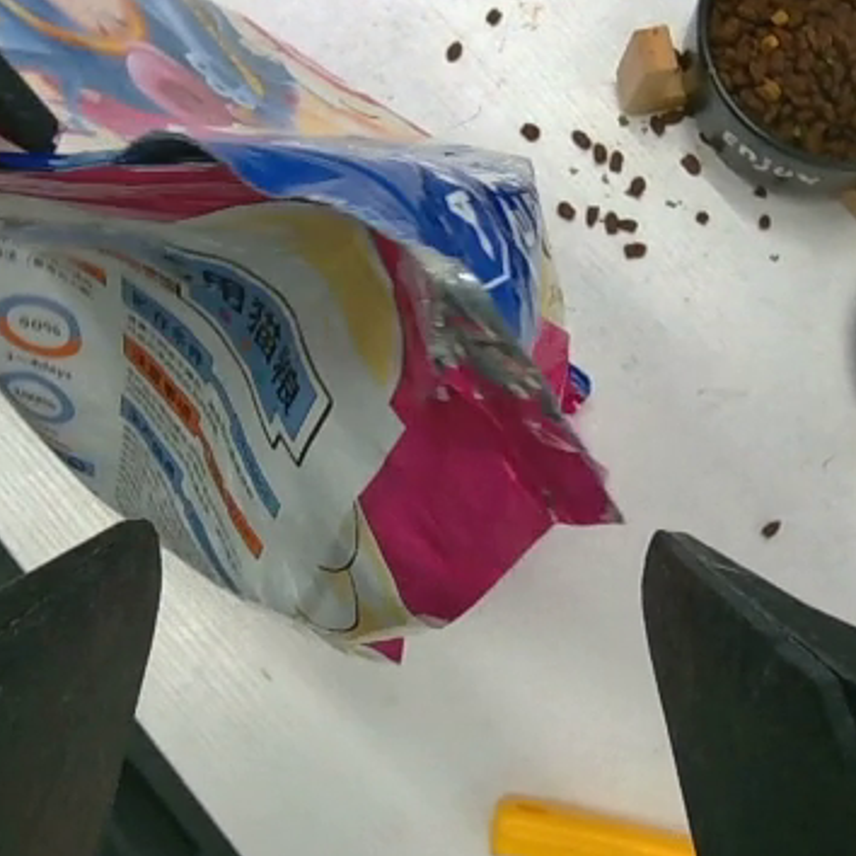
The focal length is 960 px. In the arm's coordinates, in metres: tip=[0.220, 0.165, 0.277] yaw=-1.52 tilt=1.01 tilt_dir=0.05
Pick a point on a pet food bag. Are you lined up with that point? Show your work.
Pet food bag: pixel (315, 475)
Spot straight below the gripper: (402, 551)
Gap right in the picture ≈ -0.017 m
Gap up in the picture ≈ 0.015 m
Picture right, in the arm's axes = (cos(yaw), sin(yaw)) = (cos(-1.52), sin(-1.52)) = (0.051, -0.999)
Picture up, in the arm's axes = (-sin(yaw), cos(yaw)) = (0.999, 0.051)
Move = gap right × picture right + gap up × picture up = -0.017 × (0.051, -0.999) + 0.015 × (0.999, 0.051) = (0.014, 0.018) m
Goal = tip + move = (0.220, 0.165) + (0.014, 0.018) = (0.234, 0.183) m
Distance to move = √(0.014² + 0.018²) = 0.023 m
Lined up (within 0.02 m)? 0.023 ≥ 0.02, so no
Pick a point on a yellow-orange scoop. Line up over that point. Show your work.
Yellow-orange scoop: pixel (557, 837)
Spot straight below the gripper: (402, 551)
Gap right in the picture ≈ 0.062 m
Gap up in the picture ≈ -0.113 m
Picture right, in the arm's axes = (cos(yaw), sin(yaw)) = (cos(-1.52), sin(-1.52)) = (0.051, -0.999)
Picture up, in the arm's axes = (-sin(yaw), cos(yaw)) = (0.999, 0.051)
Move = gap right × picture right + gap up × picture up = 0.062 × (0.051, -0.999) + (-0.113) × (0.999, 0.051) = (-0.110, -0.068) m
Goal = tip + move = (0.220, 0.165) + (-0.110, -0.068) = (0.110, 0.097) m
Distance to move = √((-0.110)² + (-0.068)²) = 0.129 m
Lined up already (within 0.02 m)? 0.129 ≥ 0.02, so no
